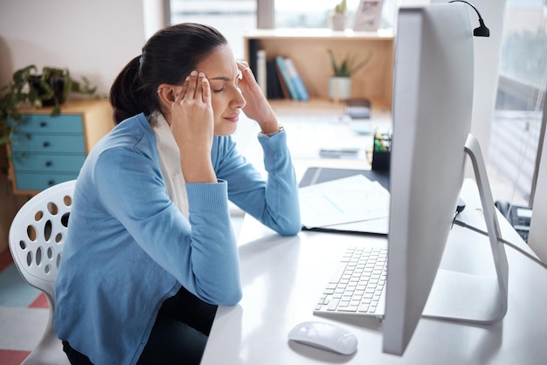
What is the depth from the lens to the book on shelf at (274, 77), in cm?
311.9
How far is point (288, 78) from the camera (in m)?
3.084
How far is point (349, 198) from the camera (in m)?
1.534
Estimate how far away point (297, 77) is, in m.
3.086
